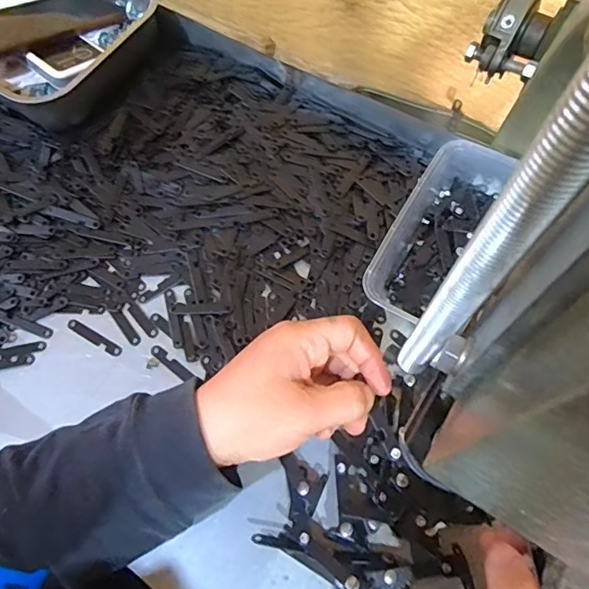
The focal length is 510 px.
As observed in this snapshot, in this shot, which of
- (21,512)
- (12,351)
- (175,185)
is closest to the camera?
(21,512)

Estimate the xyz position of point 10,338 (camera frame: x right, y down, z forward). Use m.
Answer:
(-0.226, 0.035, 0.394)

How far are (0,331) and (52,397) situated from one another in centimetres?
7.2

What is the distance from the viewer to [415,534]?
13.06 inches

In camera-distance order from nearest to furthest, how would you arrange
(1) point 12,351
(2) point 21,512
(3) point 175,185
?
(2) point 21,512, (1) point 12,351, (3) point 175,185

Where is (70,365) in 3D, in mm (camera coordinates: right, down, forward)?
(-173, 55, 386)

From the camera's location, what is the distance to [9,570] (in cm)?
26.5

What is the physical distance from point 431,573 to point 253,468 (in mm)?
127

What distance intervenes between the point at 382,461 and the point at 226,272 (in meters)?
0.182

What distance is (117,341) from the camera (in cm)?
39.4

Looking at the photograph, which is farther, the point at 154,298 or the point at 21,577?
the point at 154,298

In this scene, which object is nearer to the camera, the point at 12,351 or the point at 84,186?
the point at 12,351

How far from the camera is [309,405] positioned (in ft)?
0.878

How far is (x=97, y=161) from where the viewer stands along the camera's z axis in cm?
44.8

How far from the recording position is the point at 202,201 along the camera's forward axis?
0.431 m

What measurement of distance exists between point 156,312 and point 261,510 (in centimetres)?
16.7

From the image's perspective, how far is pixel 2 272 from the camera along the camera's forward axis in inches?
16.22

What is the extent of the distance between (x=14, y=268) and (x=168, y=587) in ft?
0.897

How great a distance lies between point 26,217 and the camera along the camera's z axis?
16.92 inches

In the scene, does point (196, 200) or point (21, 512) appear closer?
point (21, 512)

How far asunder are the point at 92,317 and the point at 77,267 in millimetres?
48

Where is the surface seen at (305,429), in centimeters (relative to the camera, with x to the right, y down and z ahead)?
(0.5, 7.1, 27.2)

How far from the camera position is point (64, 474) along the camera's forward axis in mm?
269
